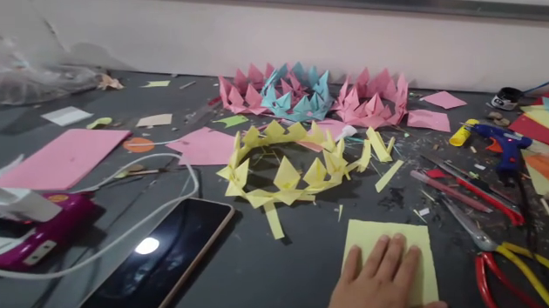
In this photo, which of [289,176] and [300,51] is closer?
[289,176]

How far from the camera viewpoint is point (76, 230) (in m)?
0.43

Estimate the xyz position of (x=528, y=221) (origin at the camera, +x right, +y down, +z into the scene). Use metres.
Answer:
(0.345, 0.131, 0.324)

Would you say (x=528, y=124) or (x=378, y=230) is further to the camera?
(x=528, y=124)

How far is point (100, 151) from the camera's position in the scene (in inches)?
21.64

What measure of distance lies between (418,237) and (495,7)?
60.9 centimetres

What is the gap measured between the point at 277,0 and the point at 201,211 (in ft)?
1.71

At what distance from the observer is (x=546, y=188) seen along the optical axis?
347mm

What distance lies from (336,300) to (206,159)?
1.021 feet

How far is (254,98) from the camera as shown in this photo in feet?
1.85

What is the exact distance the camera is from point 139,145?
54.9cm

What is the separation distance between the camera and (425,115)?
51.4 cm

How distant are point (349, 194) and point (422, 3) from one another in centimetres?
51.5

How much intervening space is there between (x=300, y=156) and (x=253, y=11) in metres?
0.41

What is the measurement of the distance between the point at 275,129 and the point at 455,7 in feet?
1.63

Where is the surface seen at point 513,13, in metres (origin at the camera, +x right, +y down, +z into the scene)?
(0.501, -0.397, 0.421)

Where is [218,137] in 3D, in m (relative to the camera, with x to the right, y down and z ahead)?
(-0.092, -0.042, 0.544)

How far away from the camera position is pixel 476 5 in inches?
15.95

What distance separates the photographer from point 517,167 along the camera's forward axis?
1.195 ft

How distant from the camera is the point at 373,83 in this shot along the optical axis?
55.5 centimetres
